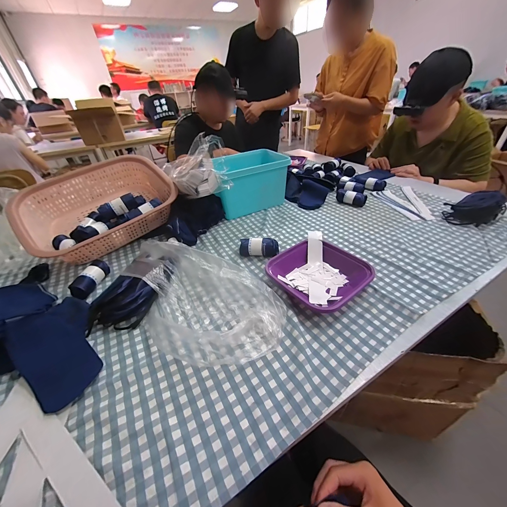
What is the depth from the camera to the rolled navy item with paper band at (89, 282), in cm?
51.3
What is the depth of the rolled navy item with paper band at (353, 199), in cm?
77.5
